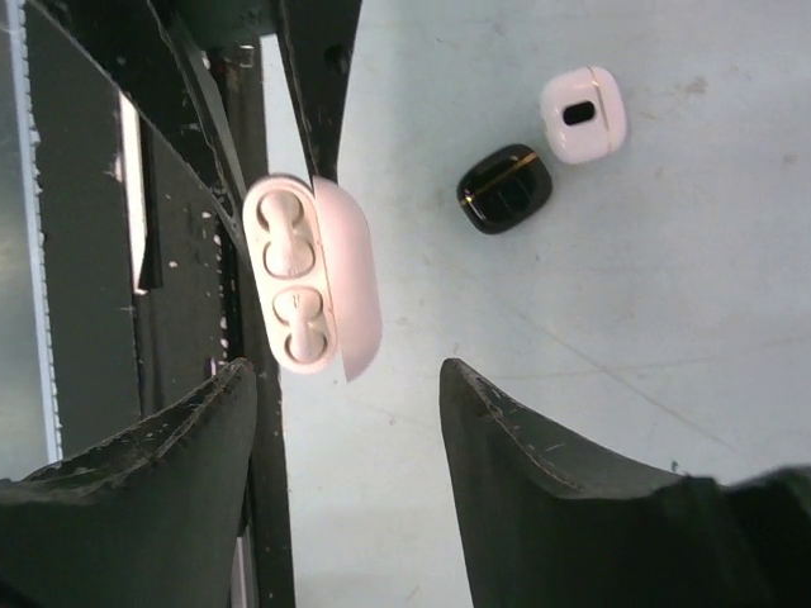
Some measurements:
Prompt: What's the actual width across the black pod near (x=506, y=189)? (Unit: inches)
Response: 2.1 inches.

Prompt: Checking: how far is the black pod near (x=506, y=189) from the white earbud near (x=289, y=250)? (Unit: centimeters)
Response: 19.2 centimeters.

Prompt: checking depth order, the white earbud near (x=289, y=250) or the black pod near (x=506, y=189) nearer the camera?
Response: The white earbud.

